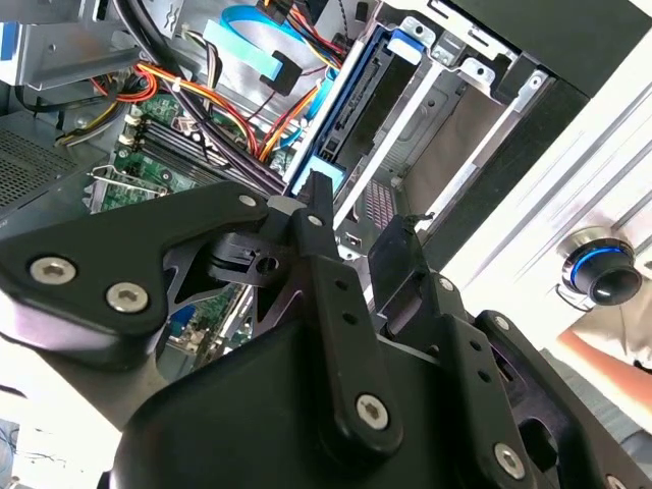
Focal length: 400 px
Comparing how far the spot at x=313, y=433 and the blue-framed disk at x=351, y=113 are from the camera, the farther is the blue-framed disk at x=351, y=113.
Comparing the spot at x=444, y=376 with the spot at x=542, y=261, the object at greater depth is the spot at x=542, y=261.
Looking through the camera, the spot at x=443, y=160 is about 12.1 in away.
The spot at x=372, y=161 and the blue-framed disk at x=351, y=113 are 1.1 in apart.
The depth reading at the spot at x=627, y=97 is 13.4 in.
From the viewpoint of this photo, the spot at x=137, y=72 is 13.0 in away.
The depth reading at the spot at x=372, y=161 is 8.9 in.
